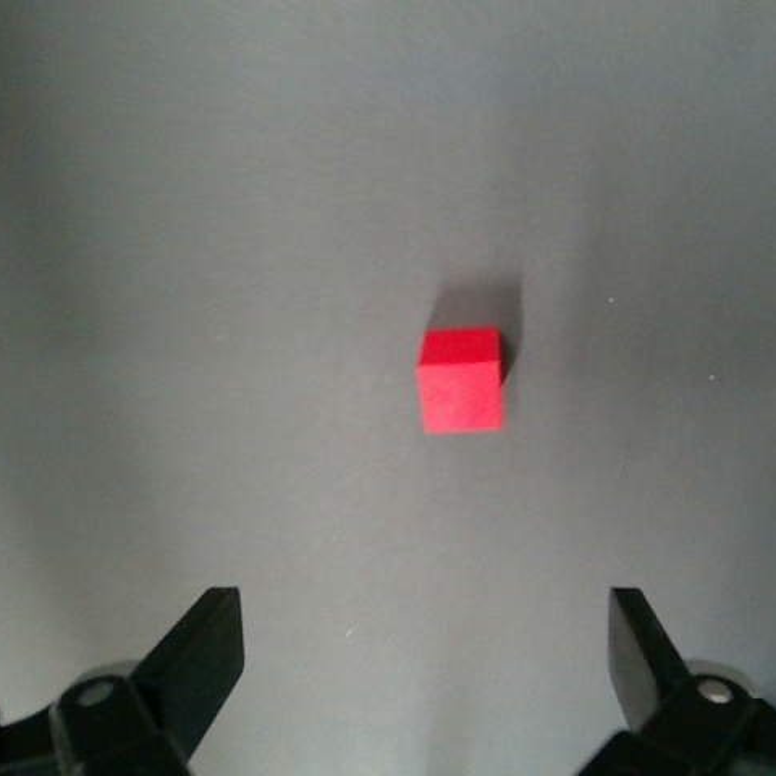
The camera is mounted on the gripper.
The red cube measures 3.4 centimetres across.
